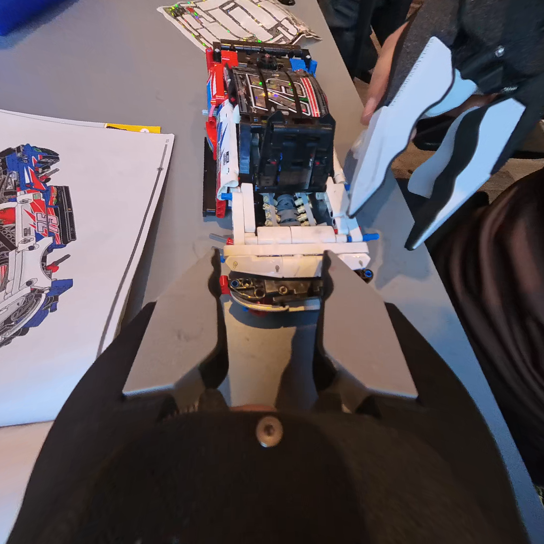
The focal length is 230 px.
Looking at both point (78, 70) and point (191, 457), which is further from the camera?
point (78, 70)

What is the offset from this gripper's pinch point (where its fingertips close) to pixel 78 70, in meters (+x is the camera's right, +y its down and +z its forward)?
(-0.219, -0.214, 0.106)

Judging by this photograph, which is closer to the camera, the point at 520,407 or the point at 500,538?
the point at 500,538

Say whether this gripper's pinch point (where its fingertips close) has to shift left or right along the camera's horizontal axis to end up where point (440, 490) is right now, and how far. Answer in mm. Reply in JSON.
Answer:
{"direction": "right", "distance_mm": 31}

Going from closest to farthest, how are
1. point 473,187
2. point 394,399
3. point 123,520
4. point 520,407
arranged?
point 123,520, point 394,399, point 473,187, point 520,407

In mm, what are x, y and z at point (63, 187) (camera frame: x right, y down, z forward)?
(-179, -72, 196)

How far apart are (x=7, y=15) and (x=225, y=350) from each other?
0.450m

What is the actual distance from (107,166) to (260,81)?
0.517ft

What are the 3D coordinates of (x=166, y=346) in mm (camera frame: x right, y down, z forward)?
(-34, 24, 73)

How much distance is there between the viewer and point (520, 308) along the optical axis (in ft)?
0.743

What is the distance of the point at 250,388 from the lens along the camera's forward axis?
0.534ft

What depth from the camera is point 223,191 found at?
0.588 feet

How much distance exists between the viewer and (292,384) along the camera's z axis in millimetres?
168

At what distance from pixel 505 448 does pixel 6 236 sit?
0.407 metres

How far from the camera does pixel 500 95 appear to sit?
14.5cm

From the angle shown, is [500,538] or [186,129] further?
[186,129]

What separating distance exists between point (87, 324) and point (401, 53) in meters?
0.239

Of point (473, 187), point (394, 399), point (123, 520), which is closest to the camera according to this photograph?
point (123, 520)

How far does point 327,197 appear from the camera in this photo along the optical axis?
0.180 m

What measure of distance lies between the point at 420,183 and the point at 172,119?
0.259m

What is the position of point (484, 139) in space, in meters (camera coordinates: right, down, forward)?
(0.132, -0.082, 0.141)

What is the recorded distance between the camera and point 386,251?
0.747ft

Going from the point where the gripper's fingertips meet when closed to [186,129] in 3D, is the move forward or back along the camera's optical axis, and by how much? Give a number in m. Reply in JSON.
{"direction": "forward", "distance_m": 0.097}

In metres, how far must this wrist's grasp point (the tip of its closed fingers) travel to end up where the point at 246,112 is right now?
0.107

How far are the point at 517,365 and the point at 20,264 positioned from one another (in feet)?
1.444

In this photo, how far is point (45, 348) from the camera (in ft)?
0.431

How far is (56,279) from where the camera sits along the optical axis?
0.511 feet
